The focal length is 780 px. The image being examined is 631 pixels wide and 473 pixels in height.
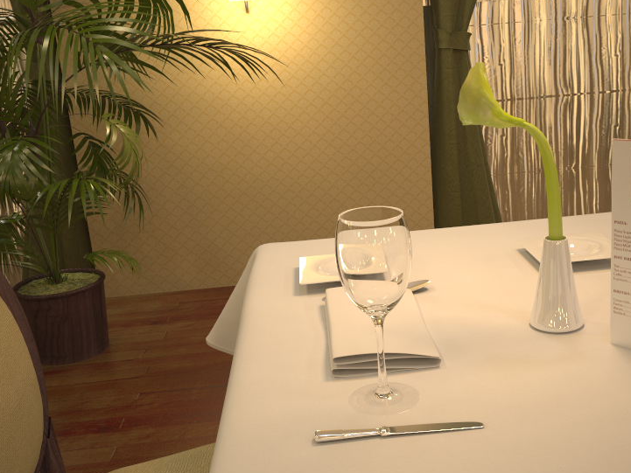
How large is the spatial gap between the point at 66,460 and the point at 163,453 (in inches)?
11.4

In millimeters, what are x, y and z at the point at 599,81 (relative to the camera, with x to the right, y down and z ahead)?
(1418, -773, 3791)

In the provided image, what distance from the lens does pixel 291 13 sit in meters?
3.51

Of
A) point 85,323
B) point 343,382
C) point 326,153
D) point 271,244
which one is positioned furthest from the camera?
point 326,153

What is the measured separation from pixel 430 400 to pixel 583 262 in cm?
57

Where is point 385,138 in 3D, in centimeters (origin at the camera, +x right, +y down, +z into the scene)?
(33, -46, 366)

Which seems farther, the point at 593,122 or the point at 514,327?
the point at 593,122

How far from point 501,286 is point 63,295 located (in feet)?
7.00

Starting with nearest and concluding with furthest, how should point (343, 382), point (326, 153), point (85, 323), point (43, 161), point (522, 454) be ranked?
point (522, 454)
point (343, 382)
point (85, 323)
point (43, 161)
point (326, 153)

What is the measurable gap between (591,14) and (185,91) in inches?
78.4

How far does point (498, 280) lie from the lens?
4.25 feet

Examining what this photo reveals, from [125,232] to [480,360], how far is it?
9.77ft

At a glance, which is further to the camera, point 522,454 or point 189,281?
point 189,281

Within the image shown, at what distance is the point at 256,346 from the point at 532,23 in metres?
3.08

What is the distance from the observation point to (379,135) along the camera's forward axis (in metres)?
3.66

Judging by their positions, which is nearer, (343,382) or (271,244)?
(343,382)

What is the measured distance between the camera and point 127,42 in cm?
236

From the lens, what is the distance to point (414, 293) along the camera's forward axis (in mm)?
1272

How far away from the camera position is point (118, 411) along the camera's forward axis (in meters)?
2.64

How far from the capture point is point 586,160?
3898 millimetres

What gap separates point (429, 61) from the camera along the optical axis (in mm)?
3759

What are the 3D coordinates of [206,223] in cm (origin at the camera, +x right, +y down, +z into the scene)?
(-52, -6, 375)

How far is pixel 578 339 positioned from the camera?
3.39 ft
